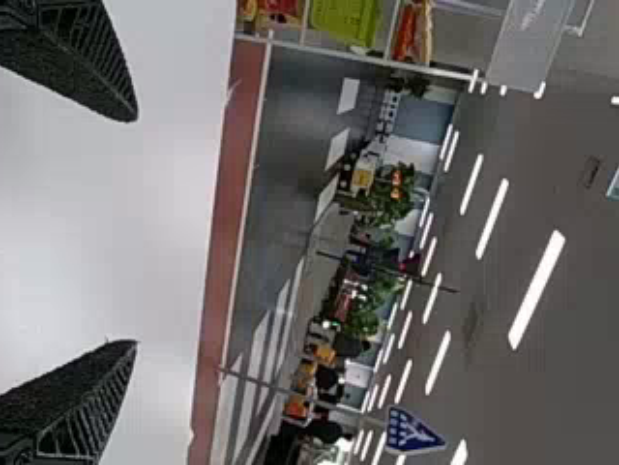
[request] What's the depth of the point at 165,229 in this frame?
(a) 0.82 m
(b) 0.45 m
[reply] b
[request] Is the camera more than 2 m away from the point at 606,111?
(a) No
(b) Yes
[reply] b
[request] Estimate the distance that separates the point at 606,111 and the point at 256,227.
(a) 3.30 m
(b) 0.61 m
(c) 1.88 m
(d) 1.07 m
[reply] a
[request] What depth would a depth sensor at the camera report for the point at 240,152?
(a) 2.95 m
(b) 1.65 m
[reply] a
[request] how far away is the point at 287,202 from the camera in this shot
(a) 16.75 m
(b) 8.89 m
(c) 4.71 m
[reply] c
